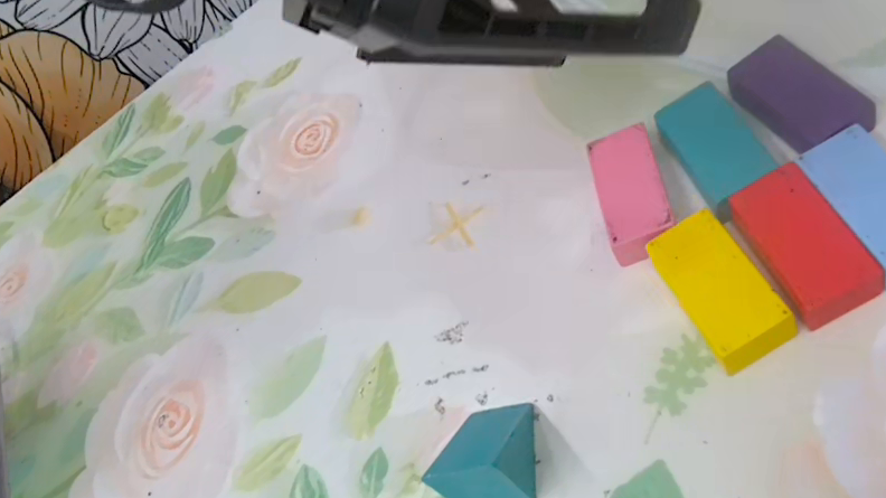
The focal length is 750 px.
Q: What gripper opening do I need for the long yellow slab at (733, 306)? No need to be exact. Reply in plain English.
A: Edge to edge, the long yellow slab at (733, 306) spans 3 centimetres.
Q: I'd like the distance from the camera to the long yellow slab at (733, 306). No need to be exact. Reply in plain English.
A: From the lens, the long yellow slab at (733, 306) is about 28 centimetres away.
